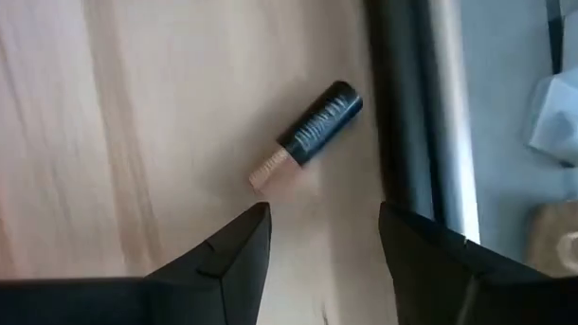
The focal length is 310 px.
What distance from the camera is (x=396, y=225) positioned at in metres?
0.089

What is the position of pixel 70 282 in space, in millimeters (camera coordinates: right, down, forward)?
(-24, 13, 35)

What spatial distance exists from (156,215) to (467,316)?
3.71 inches

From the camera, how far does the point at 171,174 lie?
108mm

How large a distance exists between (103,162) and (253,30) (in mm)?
69

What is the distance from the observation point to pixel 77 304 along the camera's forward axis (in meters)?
0.035

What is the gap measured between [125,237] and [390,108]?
0.348 feet

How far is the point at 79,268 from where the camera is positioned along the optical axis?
0.335 feet

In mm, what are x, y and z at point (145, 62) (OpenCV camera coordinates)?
(-49, -34, 106)

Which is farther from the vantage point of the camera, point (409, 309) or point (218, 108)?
point (218, 108)

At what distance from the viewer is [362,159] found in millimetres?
122

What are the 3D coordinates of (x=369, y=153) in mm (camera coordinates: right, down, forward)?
(32, -4, 123)

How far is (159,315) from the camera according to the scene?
0.120 feet

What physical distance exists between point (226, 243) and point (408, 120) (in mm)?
80

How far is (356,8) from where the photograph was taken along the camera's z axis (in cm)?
12.1

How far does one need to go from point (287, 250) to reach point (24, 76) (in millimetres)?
103

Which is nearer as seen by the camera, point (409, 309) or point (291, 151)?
point (409, 309)

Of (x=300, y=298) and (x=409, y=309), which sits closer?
(x=409, y=309)

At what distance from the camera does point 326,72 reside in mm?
119

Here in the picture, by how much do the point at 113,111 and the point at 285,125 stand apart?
58mm

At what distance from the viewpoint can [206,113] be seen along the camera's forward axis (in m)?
0.110
